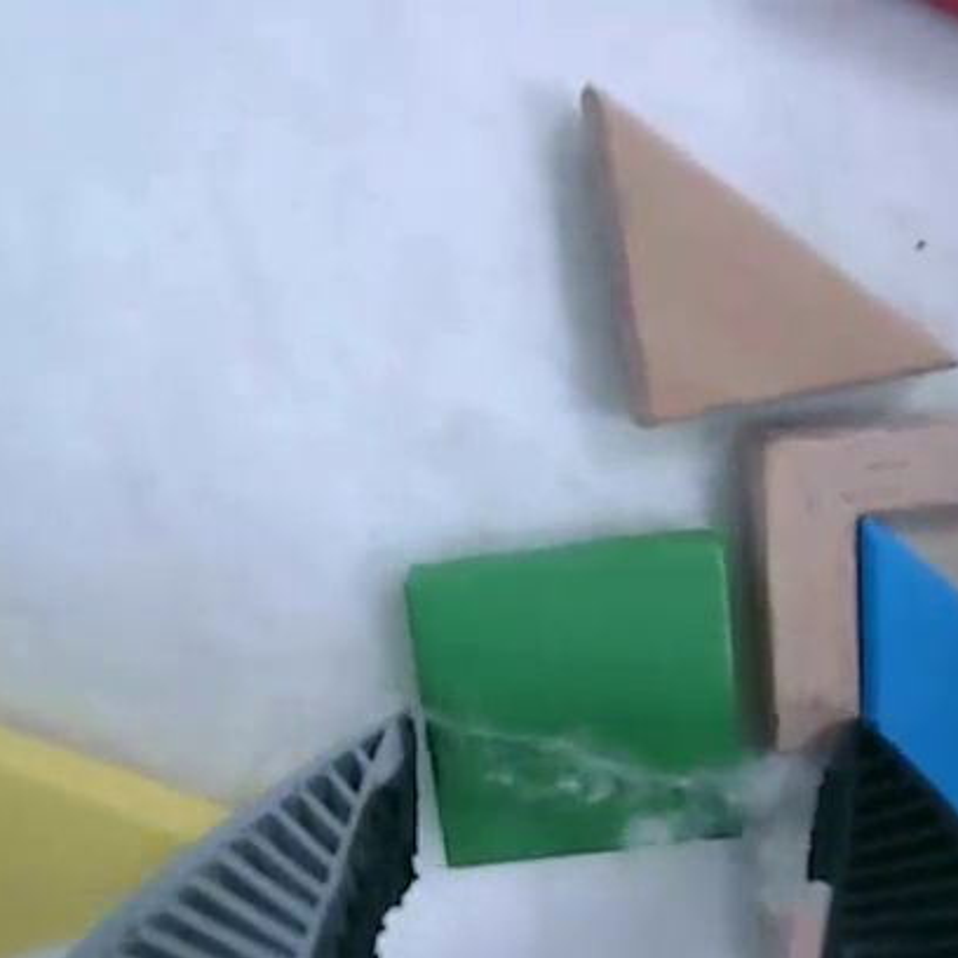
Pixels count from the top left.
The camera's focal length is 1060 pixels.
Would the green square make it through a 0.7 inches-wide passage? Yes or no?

No.

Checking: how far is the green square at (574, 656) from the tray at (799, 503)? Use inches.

1.2

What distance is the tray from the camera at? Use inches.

4.6

